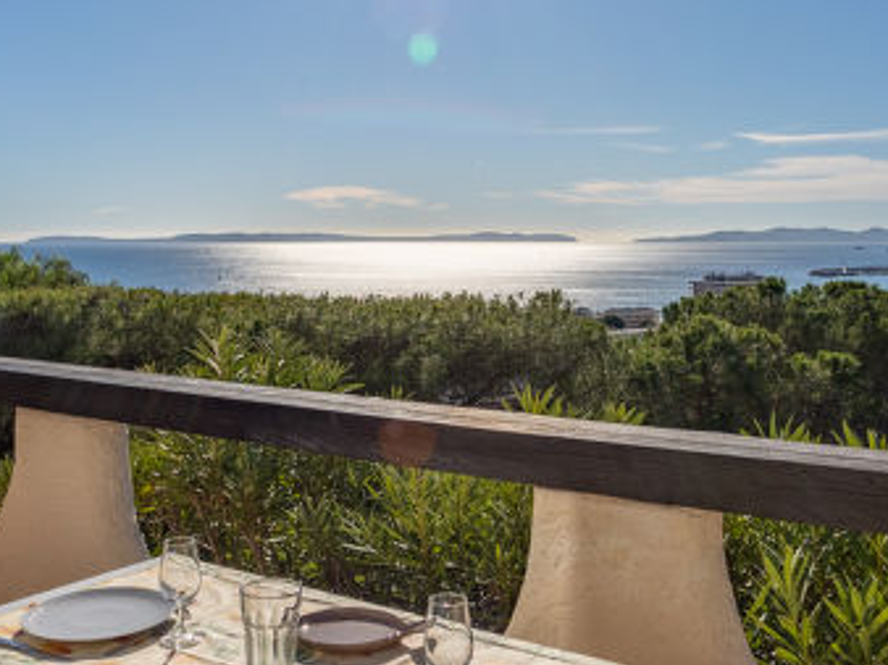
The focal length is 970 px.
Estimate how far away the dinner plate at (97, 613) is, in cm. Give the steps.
Edge pixels: (20, 623), (175, 609)
Real span: about 26.0 cm
Span in pixels = sqrt((175 - 20)^2 + (623 - 609)^2) = 156 px
Depth = focal length * real span / span in pixels = 970 * 26.0 / 156 = 161.7 cm
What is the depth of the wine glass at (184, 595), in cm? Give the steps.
Edge pixels: (179, 535), (179, 648)
Real span: about 18.4 cm
Span in pixels = 648 - 535 = 113 px
Depth = focal length * real span / span in pixels = 970 * 18.4 / 113 = 157.9 cm
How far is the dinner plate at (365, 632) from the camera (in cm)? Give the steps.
Edge pixels: (298, 629), (415, 629)
Real span: about 19.1 cm
Span in pixels = 415 - 298 = 117 px
Depth = focal length * real span / span in pixels = 970 * 19.1 / 117 = 158.4 cm
